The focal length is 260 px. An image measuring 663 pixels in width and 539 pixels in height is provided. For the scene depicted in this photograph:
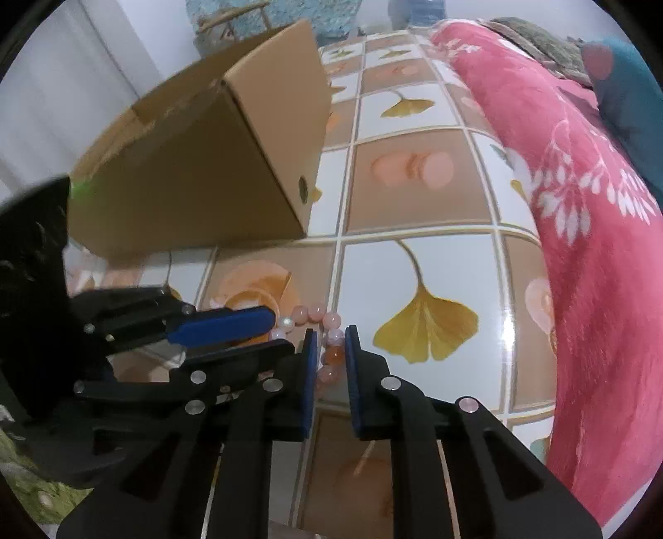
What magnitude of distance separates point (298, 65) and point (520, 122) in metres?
0.212

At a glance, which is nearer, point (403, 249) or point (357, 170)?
point (403, 249)

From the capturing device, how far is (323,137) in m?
0.210

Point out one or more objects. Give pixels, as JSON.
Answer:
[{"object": "bracelet", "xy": [331, 344]}, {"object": "pink floral blanket", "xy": [580, 231]}]

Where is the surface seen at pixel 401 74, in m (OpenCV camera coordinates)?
(0.088, -0.243, 0.230)

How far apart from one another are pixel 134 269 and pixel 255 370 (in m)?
0.204

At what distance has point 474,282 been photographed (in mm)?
114

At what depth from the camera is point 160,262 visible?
0.198 metres

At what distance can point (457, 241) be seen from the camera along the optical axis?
0.417ft

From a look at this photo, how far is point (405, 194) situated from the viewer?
0.154m

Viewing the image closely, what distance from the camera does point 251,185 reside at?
12.4 cm

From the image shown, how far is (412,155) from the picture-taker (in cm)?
16.5

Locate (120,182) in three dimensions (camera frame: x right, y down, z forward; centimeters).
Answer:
(-13.1, -5.8, 11.2)

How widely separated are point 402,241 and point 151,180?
0.501 feet

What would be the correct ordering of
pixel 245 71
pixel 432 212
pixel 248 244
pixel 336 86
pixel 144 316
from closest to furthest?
pixel 245 71 < pixel 144 316 < pixel 432 212 < pixel 248 244 < pixel 336 86

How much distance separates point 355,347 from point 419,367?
0.036 metres

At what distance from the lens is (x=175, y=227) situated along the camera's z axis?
162 millimetres
